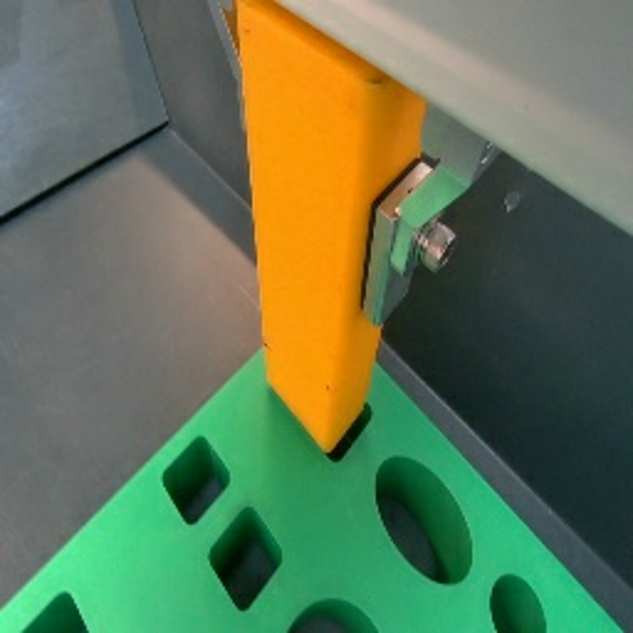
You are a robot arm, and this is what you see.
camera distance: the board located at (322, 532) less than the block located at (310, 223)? No
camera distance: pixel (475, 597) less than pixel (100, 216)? Yes
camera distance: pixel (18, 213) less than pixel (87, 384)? No
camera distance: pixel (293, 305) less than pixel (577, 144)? No
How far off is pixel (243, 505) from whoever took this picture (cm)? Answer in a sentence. Pixel (243, 505) sits 19.2 cm from the camera.
